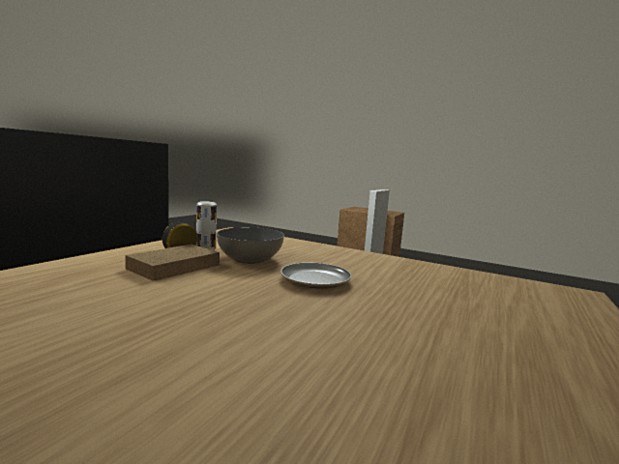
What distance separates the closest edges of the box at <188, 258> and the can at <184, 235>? 12mm
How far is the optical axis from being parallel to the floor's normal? 79°
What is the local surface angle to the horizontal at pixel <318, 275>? 2°
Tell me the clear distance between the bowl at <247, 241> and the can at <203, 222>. 40mm
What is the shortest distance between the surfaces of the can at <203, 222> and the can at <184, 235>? 13mm
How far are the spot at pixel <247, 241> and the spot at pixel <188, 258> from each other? 137mm
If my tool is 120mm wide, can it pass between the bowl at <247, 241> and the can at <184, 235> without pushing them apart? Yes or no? no
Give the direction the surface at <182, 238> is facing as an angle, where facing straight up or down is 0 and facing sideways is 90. 90°
